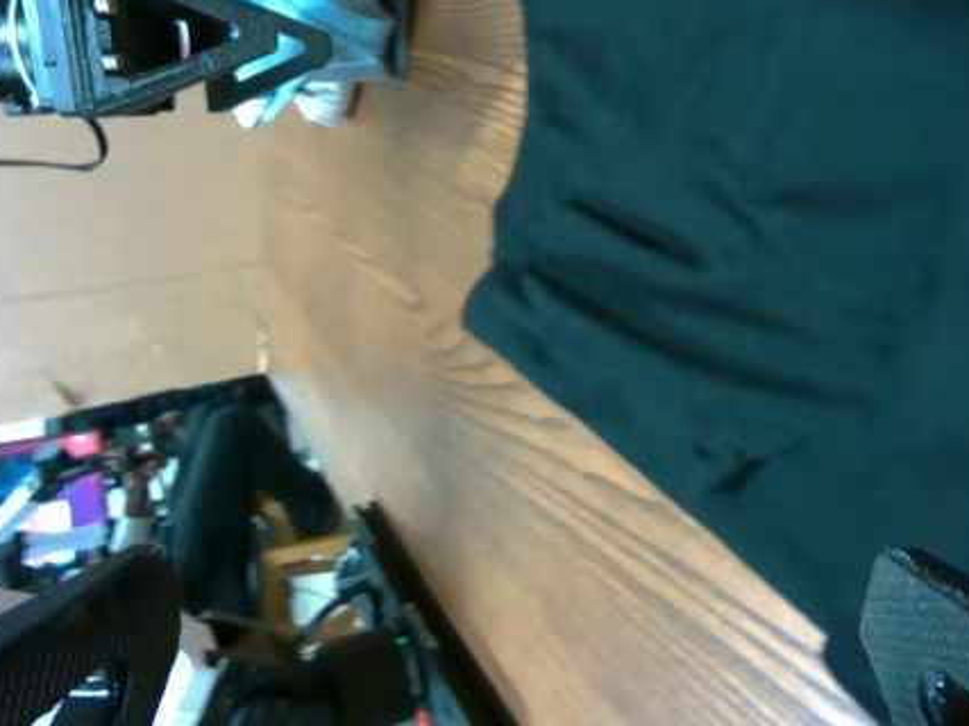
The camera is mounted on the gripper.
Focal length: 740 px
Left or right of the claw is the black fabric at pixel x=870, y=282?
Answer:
right
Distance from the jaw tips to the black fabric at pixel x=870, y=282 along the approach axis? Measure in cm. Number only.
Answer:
12.1
